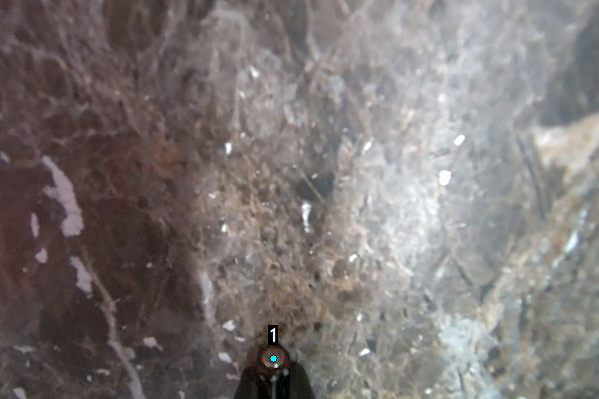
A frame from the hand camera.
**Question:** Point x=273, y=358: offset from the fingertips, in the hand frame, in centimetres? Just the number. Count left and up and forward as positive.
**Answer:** 0, 1, 0

